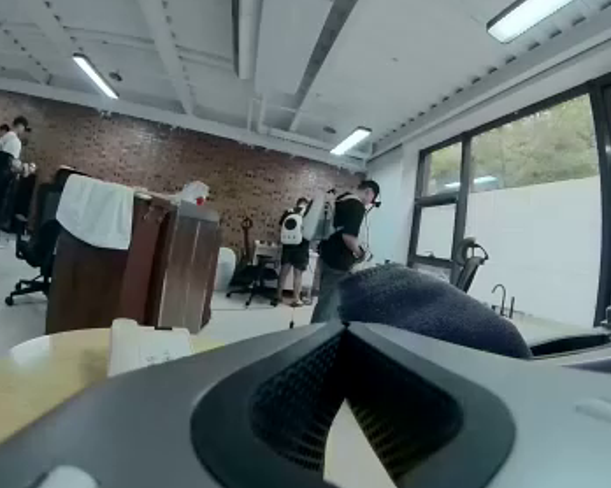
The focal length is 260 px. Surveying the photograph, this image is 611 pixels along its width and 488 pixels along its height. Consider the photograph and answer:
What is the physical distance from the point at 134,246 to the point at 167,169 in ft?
12.163

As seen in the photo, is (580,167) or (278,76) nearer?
(580,167)

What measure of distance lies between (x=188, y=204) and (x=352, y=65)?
225.7 cm

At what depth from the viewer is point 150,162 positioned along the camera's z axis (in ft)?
13.150

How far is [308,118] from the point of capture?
375.2 centimetres

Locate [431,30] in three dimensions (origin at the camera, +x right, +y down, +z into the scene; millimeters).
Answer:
(1032, -1779, 1619)

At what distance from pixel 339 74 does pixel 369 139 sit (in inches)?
71.42

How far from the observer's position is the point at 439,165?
126.93 inches

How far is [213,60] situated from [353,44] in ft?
5.724

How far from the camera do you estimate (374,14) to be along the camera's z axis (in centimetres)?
161.6

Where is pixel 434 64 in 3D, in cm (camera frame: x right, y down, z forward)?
(124.1, -173.9, 200.9)

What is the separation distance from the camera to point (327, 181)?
15.328ft

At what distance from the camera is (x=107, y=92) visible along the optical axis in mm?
3069

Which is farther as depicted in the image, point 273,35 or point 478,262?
point 273,35

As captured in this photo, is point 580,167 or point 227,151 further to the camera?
point 227,151

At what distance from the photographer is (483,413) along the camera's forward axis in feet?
0.172

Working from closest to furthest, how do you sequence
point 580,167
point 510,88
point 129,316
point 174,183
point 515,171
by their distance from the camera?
point 129,316
point 580,167
point 510,88
point 515,171
point 174,183

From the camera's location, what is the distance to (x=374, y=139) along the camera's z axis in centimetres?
417.0

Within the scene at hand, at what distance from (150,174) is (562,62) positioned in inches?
215.05

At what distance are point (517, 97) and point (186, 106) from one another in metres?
4.507

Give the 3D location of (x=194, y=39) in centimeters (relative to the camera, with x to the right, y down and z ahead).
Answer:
(-131.3, -219.2, 231.8)

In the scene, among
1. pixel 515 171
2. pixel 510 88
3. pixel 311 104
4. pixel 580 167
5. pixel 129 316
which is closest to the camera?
pixel 129 316

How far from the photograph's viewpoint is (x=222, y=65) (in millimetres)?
2754
